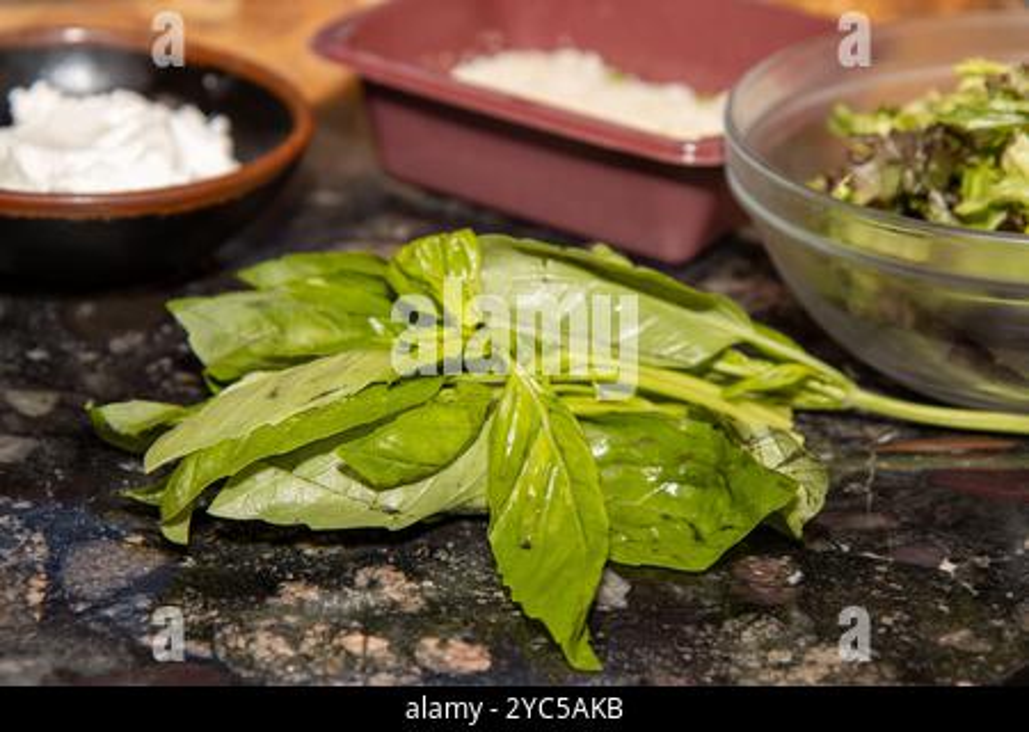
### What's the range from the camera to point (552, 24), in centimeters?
89.9 centimeters.

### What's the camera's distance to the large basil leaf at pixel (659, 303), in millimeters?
679 millimeters.

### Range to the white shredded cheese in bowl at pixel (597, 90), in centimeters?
84.8 centimeters.

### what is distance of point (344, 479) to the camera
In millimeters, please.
633 millimeters.

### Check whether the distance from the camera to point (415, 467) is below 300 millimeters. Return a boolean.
False

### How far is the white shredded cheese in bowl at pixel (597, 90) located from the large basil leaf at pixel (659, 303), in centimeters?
18.7 centimeters.

